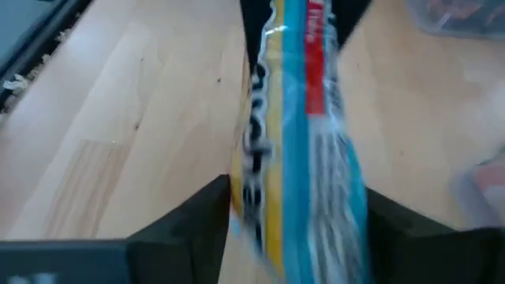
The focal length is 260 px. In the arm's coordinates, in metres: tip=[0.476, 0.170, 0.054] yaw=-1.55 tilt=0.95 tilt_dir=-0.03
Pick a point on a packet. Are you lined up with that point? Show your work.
Packet: at (298, 198)
Where the gripper would land, going straight down: (276, 185)
Offset right in the image ~ 0.000 m
Offset up in the image ~ -0.020 m
Image right, in the arm's axes = (cos(yaw), sin(yaw)) = (cos(-1.55), sin(-1.55)) = (0.021, -1.000)
Image up, in the arm's axes = (-sin(yaw), cos(yaw)) = (1.000, 0.021)
Move = offset right * image right + offset up * image up = 0.000 * (0.021, -1.000) + (-0.020) * (1.000, 0.021) = (-0.020, 0.000) m
New position = tip + move = (0.476, 0.170) + (-0.020, 0.000) = (0.456, 0.170) m
Distance to move = sqrt((-0.020)**2 + 0.000**2) = 0.02000 m
Lined up (within 0.02 m)? 0.02000 >= 0.02, so no
